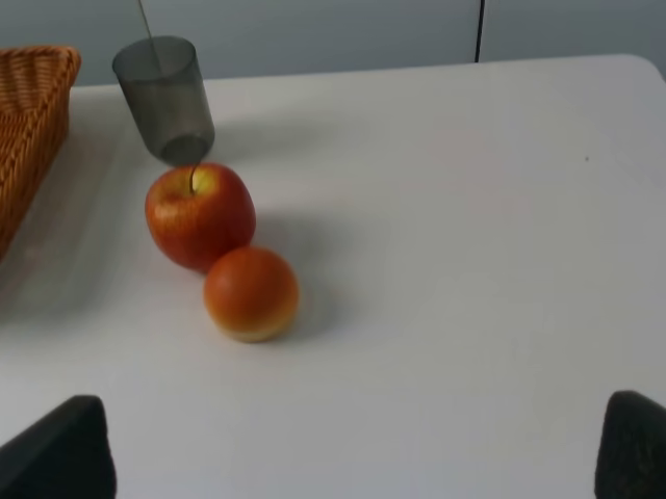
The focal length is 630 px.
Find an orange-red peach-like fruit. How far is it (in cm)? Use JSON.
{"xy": [251, 292], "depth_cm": 40.9}
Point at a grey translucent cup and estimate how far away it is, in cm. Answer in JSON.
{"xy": [162, 99], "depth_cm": 51.8}
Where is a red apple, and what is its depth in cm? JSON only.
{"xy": [200, 215], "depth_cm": 43.4}
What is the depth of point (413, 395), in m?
0.401
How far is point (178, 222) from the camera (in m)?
0.435
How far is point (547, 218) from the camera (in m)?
0.492
